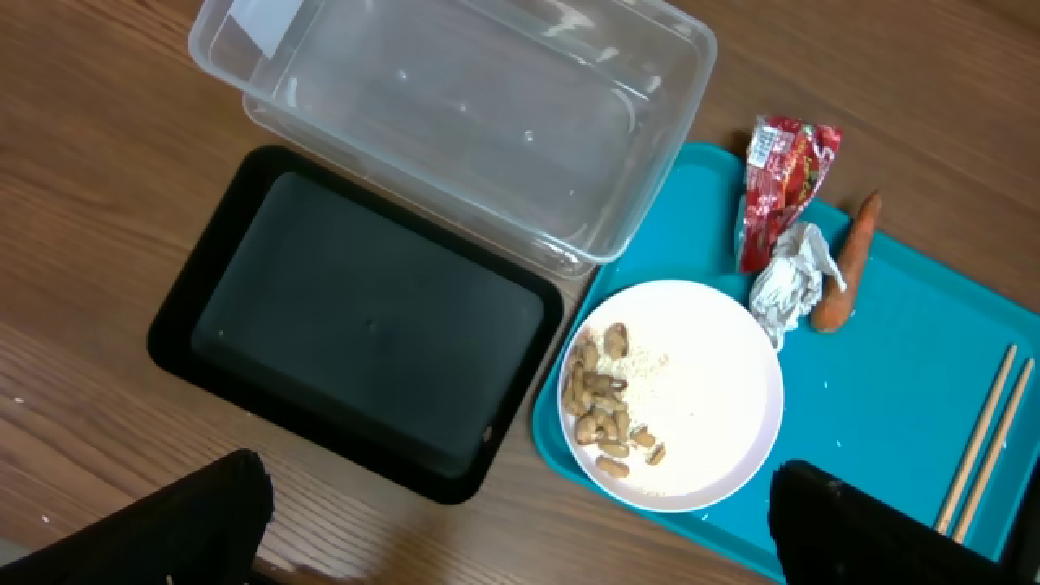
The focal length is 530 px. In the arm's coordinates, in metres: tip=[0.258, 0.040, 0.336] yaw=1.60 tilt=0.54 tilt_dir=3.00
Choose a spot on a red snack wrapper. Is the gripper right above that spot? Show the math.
Red snack wrapper: at (792, 151)
Spot straight below the gripper: (478, 365)
Offset right in the image ≈ 0.250 m
Offset up in the image ≈ 0.175 m
Image right, in the arm's axes = (cos(yaw), sin(yaw)) = (cos(1.60), sin(1.60)) = (-0.029, 1.000)
Image up, in the arm's axes = (-sin(yaw), cos(yaw)) = (-1.000, -0.029)
Move = offset right × image right + offset up × image up = 0.250 × (-0.029, 1.000) + 0.175 × (-1.000, -0.029) = (-0.182, 0.245) m
Target = tip + move = (0.258, 0.040) + (-0.182, 0.245) = (0.076, 0.285) m
Length of the move = √((-0.182)² + 0.245²) = 0.305 m
Lined up (within 0.02 m)? 0.305 ≥ 0.02, so no
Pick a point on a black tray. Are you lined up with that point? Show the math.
Black tray: at (345, 317)
Spot straight below the gripper: (478, 365)
Offset right in the image ≈ -0.108 m
Offset up in the image ≈ 0.039 m
Image right, in the arm's axes = (cos(yaw), sin(yaw)) = (cos(1.60), sin(1.60)) = (-0.029, 1.000)
Image up, in the arm's axes = (-sin(yaw), cos(yaw)) = (-1.000, -0.029)
Move = offset right × image right + offset up × image up = -0.108 × (-0.029, 1.000) + 0.039 × (-1.000, -0.029) = (-0.036, -0.109) m
Target = tip + move = (0.258, 0.040) + (-0.036, -0.109) = (0.222, -0.069) m
Length of the move = √((-0.036)² + (-0.109)²) = 0.115 m
Lined up (within 0.02 m)? 0.115 ≥ 0.02, so no
